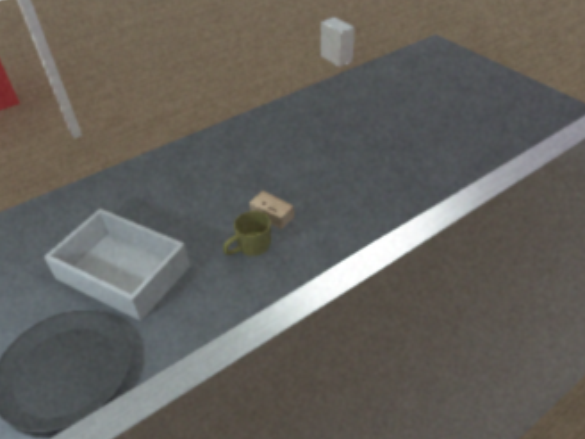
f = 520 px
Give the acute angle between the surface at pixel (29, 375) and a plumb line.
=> ~90 degrees
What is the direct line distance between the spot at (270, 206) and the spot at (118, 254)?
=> ~32.0 centimetres
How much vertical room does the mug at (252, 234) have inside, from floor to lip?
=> ~5.6 centimetres
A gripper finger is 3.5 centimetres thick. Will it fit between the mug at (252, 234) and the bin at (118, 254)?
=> yes
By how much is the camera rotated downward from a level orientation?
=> ~44 degrees
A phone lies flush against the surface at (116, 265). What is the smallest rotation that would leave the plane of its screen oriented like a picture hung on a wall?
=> ~90 degrees
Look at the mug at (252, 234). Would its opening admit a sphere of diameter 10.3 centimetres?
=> no
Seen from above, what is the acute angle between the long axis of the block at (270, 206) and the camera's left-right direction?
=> ~37 degrees
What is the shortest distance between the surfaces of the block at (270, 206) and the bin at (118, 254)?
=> ~18.3 centimetres
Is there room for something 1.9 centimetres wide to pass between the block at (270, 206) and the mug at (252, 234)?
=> yes
